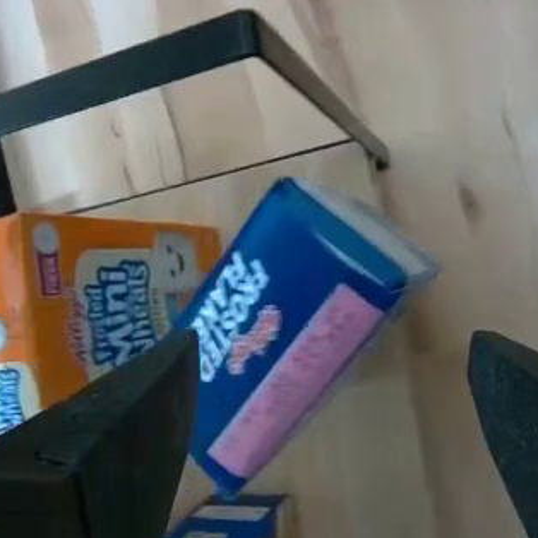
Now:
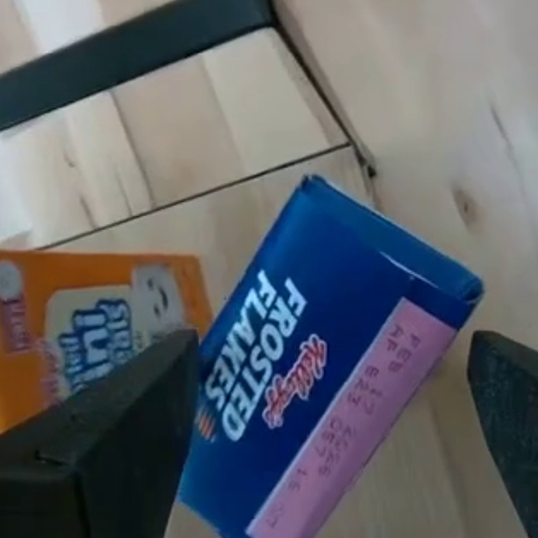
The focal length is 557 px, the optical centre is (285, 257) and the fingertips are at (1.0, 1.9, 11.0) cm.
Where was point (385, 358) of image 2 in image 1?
[324, 329]
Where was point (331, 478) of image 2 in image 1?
[277, 417]
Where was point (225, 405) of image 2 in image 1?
[201, 354]
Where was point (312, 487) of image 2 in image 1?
[261, 423]
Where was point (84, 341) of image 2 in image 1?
[106, 293]
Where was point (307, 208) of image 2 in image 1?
[276, 205]
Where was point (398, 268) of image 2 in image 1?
[340, 259]
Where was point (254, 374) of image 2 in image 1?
[223, 331]
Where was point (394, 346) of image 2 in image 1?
[331, 321]
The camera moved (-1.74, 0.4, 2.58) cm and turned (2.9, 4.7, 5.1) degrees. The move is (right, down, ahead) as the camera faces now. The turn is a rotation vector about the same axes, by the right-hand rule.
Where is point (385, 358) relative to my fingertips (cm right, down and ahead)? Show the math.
Same point in image 1: (324, 329)
Lens distortion: small
Without the rotation = (324, 329) rotated by (-2.9, -4.7, -5.1) degrees = (286, 356)
Shift in x = 286 - 385 = -99 px
Pixels from centre = 286 - 285 = 1 px
Depth = (focal length * move right - pixels from centre * move ahead) / shift = (557 * (-1.74) - 1 * 2.58) / (-99) = (-969.18 - 2.58) / (-99) = -971.76 / (-99) = 9.8 cm
Right of the camera = (x - centre x) * depth / focal length = (385 - 285) * 9.8 / 557 = 1.8 cm
Down from the camera = (y - centre y) * depth / focal length = (358 - 257) * 9.8 / 557 = 1.8 cm
From the fingertips = (right, down, depth) - fingertips = (1.8, 1.8, 9.8) - (1.0, 1.9, 11.0) = (0.8, -0.1, -1.2) cm
Between the fingers? yes
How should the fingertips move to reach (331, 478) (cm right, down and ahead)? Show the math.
Same point in image 1: (277, 417)
Lens distortion: small
Without the rotation = (277, 417) rotated by (-2.9, -4.7, -5.1) degrees = (247, 451)
Shift in x = 247 - 331 = -84 px
Pixels from centre = 247 - 285 = -38 px
Depth = (focal length * move right - pixels from centre * move ahead) / shift = (557 * (-1.74) - (-38) * 2.58) / (-84) = (-969.18 - (-98.04)) / (-84) = -871.14 / (-84) = 10.4 cm
Right of the camera = (x - centre x) * depth / focal length = (331 - 285) * 10.4 / 557 = 0.9 cm
Down from the camera = (y - centre y) * depth / focal length = (478 - 257) * 10.4 / 557 = 4.1 cm
From the fingertips = (right, down, depth) - fingertips = (0.9, 4.1, 10.4) - (1.0, 1.9, 11.0) = (-0.1, 2.2, -0.6) cm
Between the fingers? no
